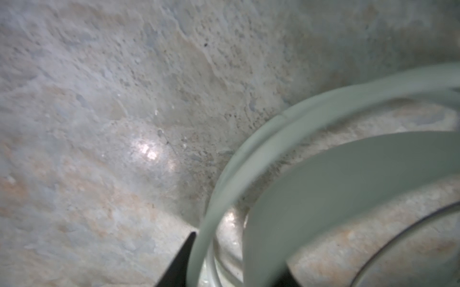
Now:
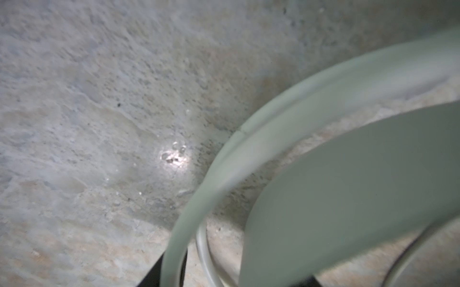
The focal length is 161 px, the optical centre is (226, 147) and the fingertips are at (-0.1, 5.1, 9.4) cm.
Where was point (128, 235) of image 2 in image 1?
[145, 183]
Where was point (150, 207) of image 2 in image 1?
[186, 157]
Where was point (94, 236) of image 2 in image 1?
[103, 175]
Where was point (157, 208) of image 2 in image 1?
[193, 161]
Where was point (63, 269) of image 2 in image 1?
[38, 208]
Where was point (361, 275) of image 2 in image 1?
[342, 269]
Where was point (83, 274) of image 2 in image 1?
[63, 221]
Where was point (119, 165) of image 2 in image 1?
[176, 104]
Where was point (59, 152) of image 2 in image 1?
[115, 68]
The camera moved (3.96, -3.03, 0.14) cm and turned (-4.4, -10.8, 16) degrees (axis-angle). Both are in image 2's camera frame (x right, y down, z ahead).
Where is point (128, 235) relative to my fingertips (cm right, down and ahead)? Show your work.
Match in image 1: (145, 183)
Lens distortion: small
With the camera's turn undone = (145, 183) rotated by (4.4, 10.8, -16) degrees = (191, 184)
Parallax in x = 191 − 128 = 63 px
Pixels from centre = 191 − 226 = -35 px
Depth = (focal length × move right − pixels from centre × move ahead) / parallax = (161 × 3.96 − (-35) × 0.14) / 63 = (637.56 − (-4.9)) / 63 = 642.46 / 63 = 10.2 cm
Right of the camera ≈ -6.2 cm
Down from the camera ≈ 5.2 cm
Offset = (right, down, depth) − fingertips = (-6.2, 5.2, 10.2) − (-0.1, 5.1, 9.4) = (-6.1, 0.1, 0.8) cm
Between the fingers? no
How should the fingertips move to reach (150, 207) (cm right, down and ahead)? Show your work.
Match in image 1: (186, 157)
Lens distortion: small
With the camera's turn undone = (186, 157) rotated by (4.4, 10.8, -16) degrees = (219, 151)
Parallax in x = 219 − 150 = 69 px
Pixels from centre = 219 − 226 = -7 px
Depth = (focal length × move right − pixels from centre × move ahead) / parallax = (161 × 3.96 − (-7) × 0.14) / 69 = (637.56 − (-0.98)) / 69 = 638.54 / 69 = 9.3 cm
Right of the camera ≈ -4.4 cm
Down from the camera ≈ 3.2 cm
Offset = (right, down, depth) − fingertips = (-4.4, 3.2, 9.3) − (-0.1, 5.1, 9.4) = (-4.3, -1.9, -0.1) cm
Between the fingers? maybe
